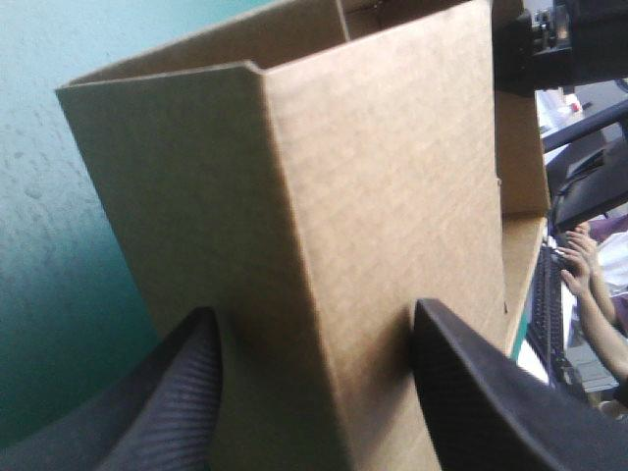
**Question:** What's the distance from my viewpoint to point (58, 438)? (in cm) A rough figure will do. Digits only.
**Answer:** 7

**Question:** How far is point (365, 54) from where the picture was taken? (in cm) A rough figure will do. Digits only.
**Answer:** 10

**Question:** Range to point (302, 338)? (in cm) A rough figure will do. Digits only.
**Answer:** 10

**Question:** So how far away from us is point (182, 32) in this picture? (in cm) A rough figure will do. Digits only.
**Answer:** 45

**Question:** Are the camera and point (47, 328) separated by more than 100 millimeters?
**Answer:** yep

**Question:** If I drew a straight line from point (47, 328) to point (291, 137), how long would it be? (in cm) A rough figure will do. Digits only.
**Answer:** 24

